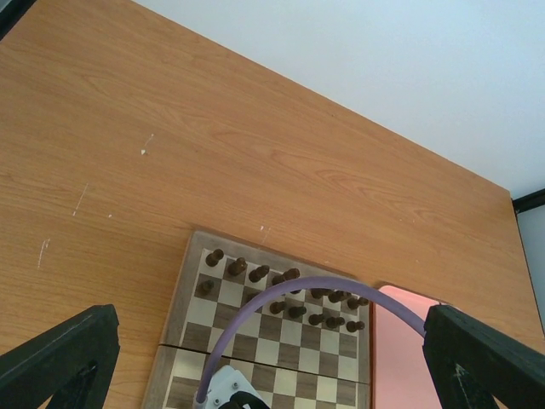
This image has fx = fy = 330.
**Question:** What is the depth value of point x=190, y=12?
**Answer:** Somewhere near 0.585 m.

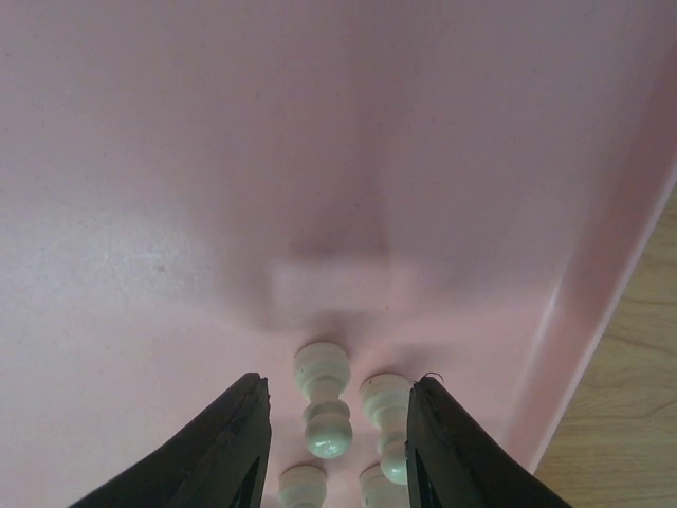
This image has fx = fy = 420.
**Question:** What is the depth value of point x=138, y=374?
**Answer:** Somewhere near 0.113 m.

